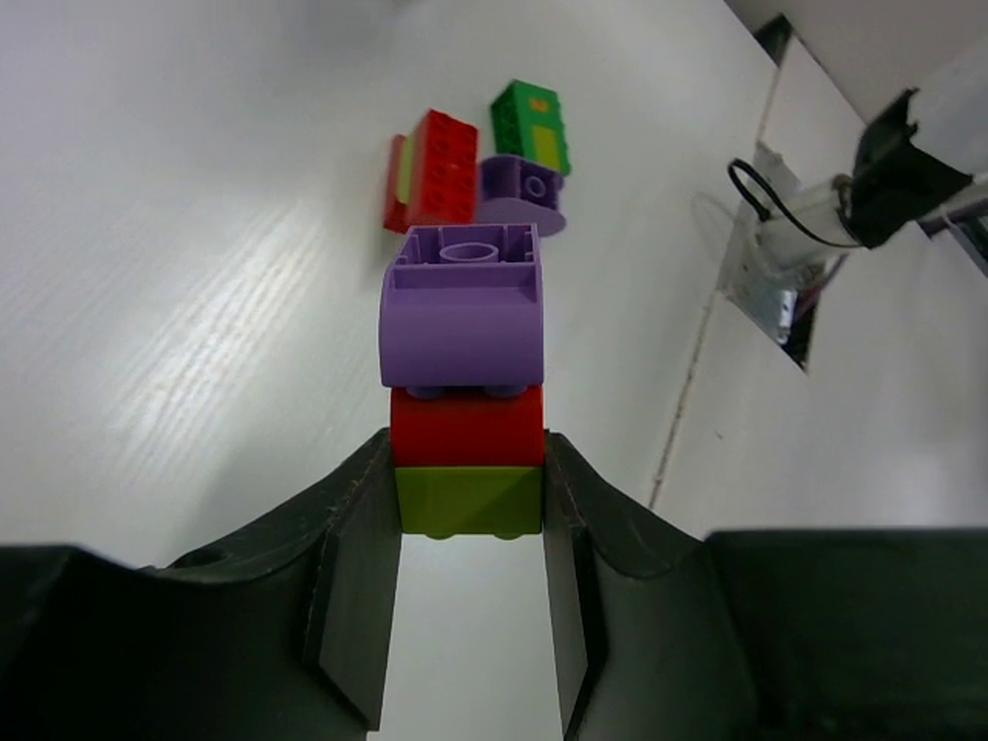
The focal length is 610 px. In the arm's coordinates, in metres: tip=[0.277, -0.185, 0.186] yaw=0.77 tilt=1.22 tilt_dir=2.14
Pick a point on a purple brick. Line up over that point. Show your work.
Purple brick: pixel (460, 297)
Where the gripper would land: (472, 446)
Error right in the picture ≈ -0.019 m
Error up in the picture ≈ 0.023 m
Picture right, in the arm's axes = (cos(yaw), sin(yaw)) = (cos(0.77), sin(0.77)) = (0.718, 0.696)
Picture up, in the arm's axes = (-sin(yaw), cos(yaw)) = (-0.696, 0.718)
Move = error right * picture right + error up * picture up = -0.019 * (0.718, 0.696) + 0.023 * (-0.696, 0.718) = (-0.030, 0.003) m
Target = tip + move = (0.277, -0.185) + (-0.030, 0.003) = (0.247, -0.182) m
Length of the move = sqrt((-0.030)^2 + 0.003^2) = 0.030 m
Lined up already (within 0.02 m)? 0.030 >= 0.02, so no
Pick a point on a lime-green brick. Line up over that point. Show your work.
Lime-green brick: pixel (468, 500)
Where the gripper would land: (472, 446)
Error right in the picture ≈ -0.007 m
Error up in the picture ≈ -0.014 m
Picture right, in the arm's axes = (cos(yaw), sin(yaw)) = (cos(0.77), sin(0.77)) = (0.718, 0.696)
Picture up, in the arm's axes = (-sin(yaw), cos(yaw)) = (-0.696, 0.718)
Move = error right * picture right + error up * picture up = -0.007 * (0.718, 0.696) + (-0.014) * (-0.696, 0.718) = (0.005, -0.015) m
Target = tip + move = (0.277, -0.185) + (0.005, -0.015) = (0.282, -0.200) m
Length of the move = sqrt(0.005^2 + (-0.015)^2) = 0.016 m
Lined up already (within 0.02 m)? 0.016 < 0.02, so yes
